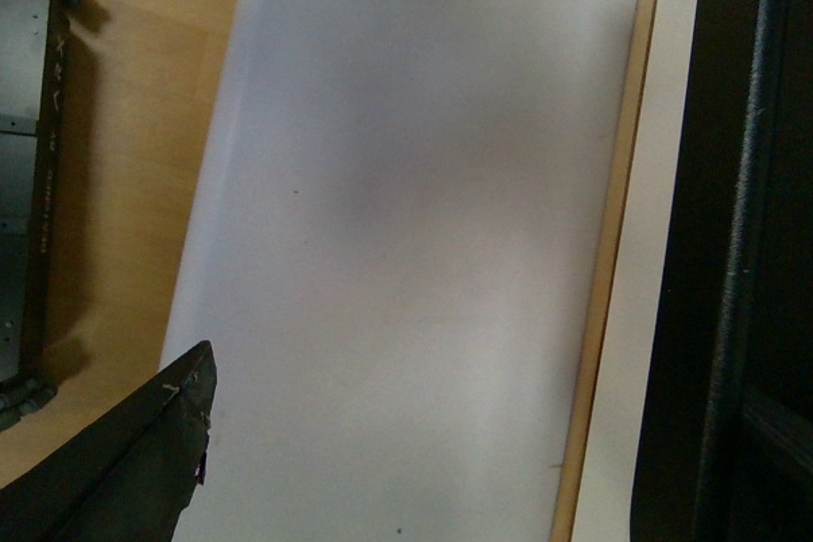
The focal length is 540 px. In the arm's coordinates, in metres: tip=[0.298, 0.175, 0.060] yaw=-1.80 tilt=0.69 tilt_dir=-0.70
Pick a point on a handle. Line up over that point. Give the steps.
Handle: at (739, 229)
Spot straight below the gripper: (289, 311)
Offset right in the image ≈ 0.039 m
Offset up in the image ≈ 0.022 m
Image right, in the arm's axes = (cos(yaw), sin(yaw)) = (cos(-1.80), sin(-1.80)) = (-0.227, -0.974)
Image up, in the arm's axes = (-sin(yaw), cos(yaw)) = (0.974, -0.227)
Move = offset right × image right + offset up × image up = 0.039 × (-0.227, -0.974) + 0.022 × (0.974, -0.227) = (0.013, -0.043) m
New position = tip + move = (0.298, 0.175) + (0.013, -0.043) = (0.311, 0.132) m
Length of the move = √(0.013² + (-0.043)²) = 0.045 m
Lined up before the move (within 0.02 m)? 0.045 ≥ 0.02, so no
